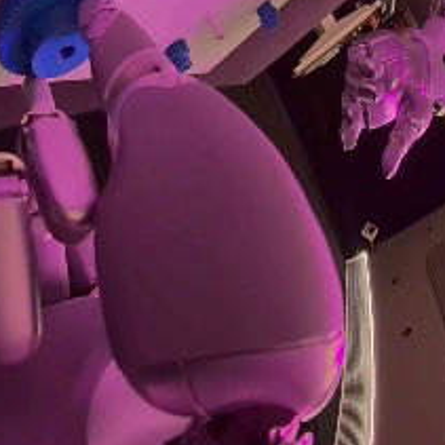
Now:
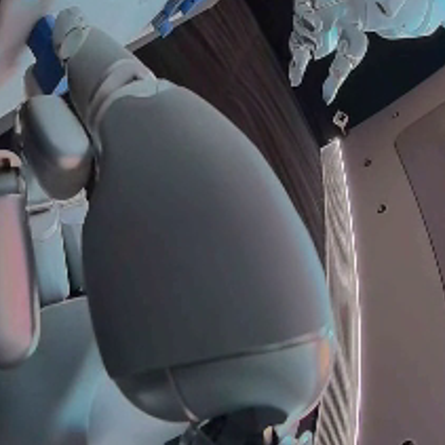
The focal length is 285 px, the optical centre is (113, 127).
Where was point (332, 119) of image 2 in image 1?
[361, 230]
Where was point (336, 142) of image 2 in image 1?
[363, 255]
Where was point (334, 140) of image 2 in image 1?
[361, 253]
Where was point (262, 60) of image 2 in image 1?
[293, 160]
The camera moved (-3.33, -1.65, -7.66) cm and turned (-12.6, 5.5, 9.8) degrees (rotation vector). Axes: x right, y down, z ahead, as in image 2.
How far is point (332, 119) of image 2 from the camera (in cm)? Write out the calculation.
Match in image 1: (361, 230)
Lens distortion: too large to triangulate
Estimated depth: about 244.7 cm
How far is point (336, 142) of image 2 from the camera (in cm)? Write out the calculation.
Match in image 1: (363, 255)
Lens distortion: too large to triangulate
Estimated depth: about 244.9 cm
